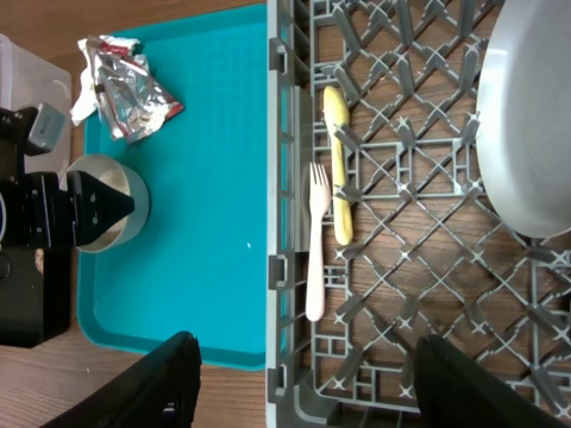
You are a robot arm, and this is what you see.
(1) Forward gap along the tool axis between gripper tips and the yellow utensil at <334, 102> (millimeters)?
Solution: Something like 317 mm.
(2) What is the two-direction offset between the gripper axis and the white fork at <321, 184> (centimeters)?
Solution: Move the gripper 1.4 cm to the right and 6.4 cm down.
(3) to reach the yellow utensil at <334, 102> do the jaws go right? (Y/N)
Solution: Y
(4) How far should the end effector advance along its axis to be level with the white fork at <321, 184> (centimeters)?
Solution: 28.9 cm in the pointing direction.
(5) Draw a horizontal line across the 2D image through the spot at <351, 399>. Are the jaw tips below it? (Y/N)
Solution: N.
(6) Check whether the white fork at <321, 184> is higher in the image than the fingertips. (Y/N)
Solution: Y.
